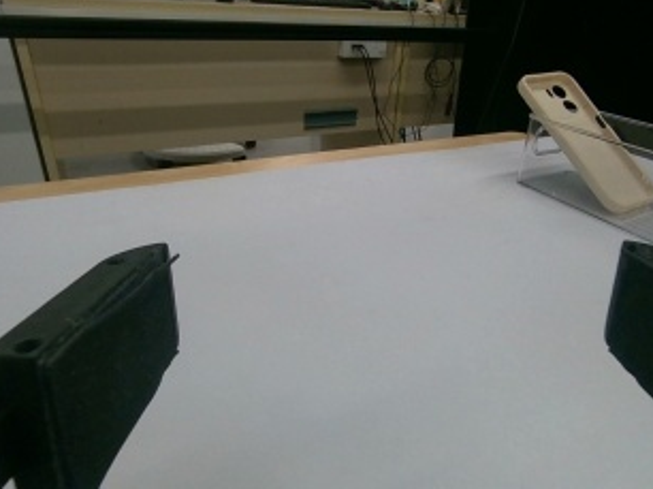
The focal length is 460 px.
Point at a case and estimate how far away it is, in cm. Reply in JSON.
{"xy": [585, 142], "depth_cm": 45.6}
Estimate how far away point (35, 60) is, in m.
1.20
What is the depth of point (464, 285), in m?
0.31
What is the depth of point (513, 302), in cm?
29.4
